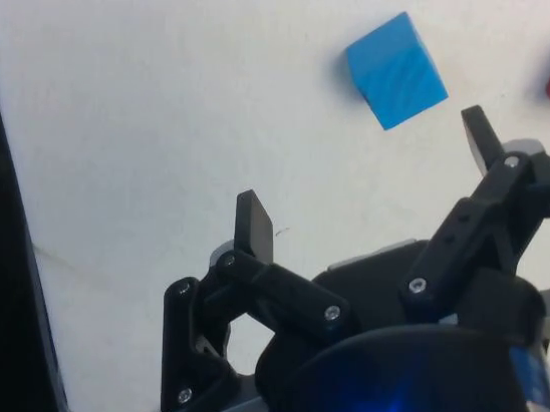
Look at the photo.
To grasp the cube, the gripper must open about 2.0 inches.
